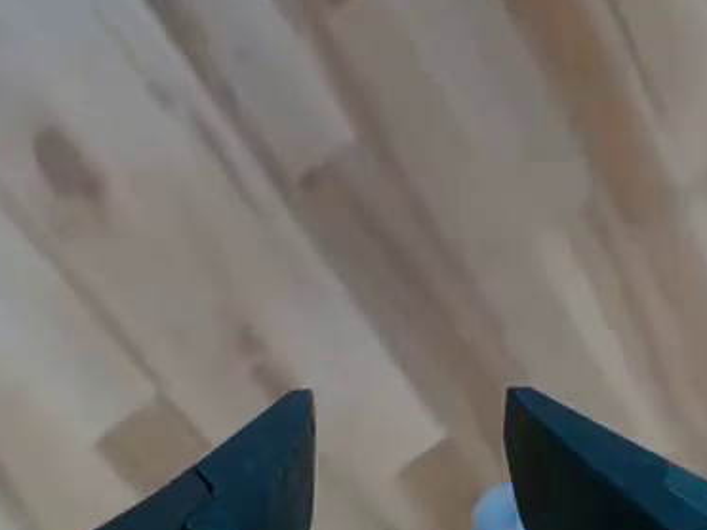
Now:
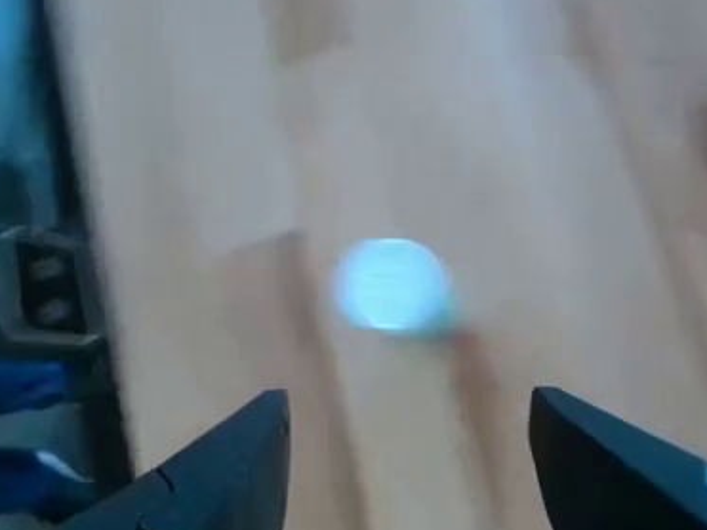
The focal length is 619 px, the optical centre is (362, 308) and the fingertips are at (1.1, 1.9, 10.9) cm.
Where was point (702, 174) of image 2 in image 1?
[53, 195]
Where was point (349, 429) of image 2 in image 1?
out of view
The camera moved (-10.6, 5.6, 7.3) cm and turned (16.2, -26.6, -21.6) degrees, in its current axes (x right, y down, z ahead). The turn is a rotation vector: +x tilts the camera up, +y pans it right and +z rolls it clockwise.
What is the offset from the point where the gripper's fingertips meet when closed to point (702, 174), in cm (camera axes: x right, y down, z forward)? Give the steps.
Match in image 1: (53, 195)
Lens distortion: small
With the camera's turn undone = (53, 195) rotated by (-16.2, 26.6, 21.6) degrees = (385, 330)
Parallax in x = 385 - 702 = -317 px
Pixels from centre = 385 - 362 = 23 px
Depth = (focal length * move right - pixels from centre * move ahead) / parallax = (619 * (-10.6) - 23 * 7.3) / (-317) = (-6561.4 - 167.9) / (-317) = -6729.3 / (-317) = 21.2 cm
Right of the camera: about 11.8 cm
Down from the camera: about -4.6 cm
Offset = (right, down, depth) - fingertips = (11.8, -4.6, 21.2) - (1.1, 1.9, 10.9) = (10.7, -6.5, 10.3) cm
Would the fingertips close on that exact spot? no
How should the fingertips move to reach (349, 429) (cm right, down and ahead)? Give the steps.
Match in image 1: out of view, so can't triangulate
Depth: about 23.6 cm
Right of the camera = (x - centre x) * depth / focal length = (349 - 362) * 23.6 / 619 = -0.5 cm
Down from the camera = (y - centre y) * depth / focal length = (429 - 308) * 23.6 / 619 = 4.6 cm
Offset = (right, down, depth) - fingertips = (-0.5, 4.6, 23.6) - (1.1, 1.9, 10.9) = (-1.6, 2.7, 12.7) cm
Would the fingertips close on that exact spot? no
